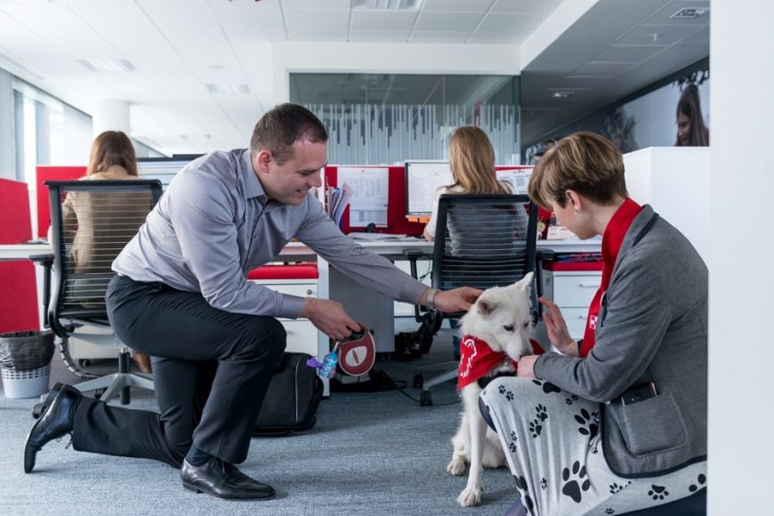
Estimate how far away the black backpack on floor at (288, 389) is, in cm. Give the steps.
Edges: (305, 353), (282, 435)
Real span ≈ 34.6 cm
Span in pixels = √((305 - 282)² + (435 - 353)²) = 85 px
Focal length ≈ 610 px
Distance from the camera = focal length × real span / span in pixels = 610 × 34.6 / 85 = 248.3 cm
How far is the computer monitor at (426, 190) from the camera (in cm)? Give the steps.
Edges: (428, 160), (428, 215)
Real span ≈ 34.4 cm
Span in pixels = 215 - 160 = 55 px
Distance from the camera = focal length × real span / span in pixels = 610 × 34.4 / 55 = 381.5 cm
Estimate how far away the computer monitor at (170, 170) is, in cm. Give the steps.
Edges: (137, 160), (204, 154)
Real span ≈ 40.2 cm
Span in pixels = √((204 - 137)² + (160 - 154)²) = 67 px
Distance from the camera = focal length × real span / span in pixels = 610 × 40.2 / 67 = 366.0 cm
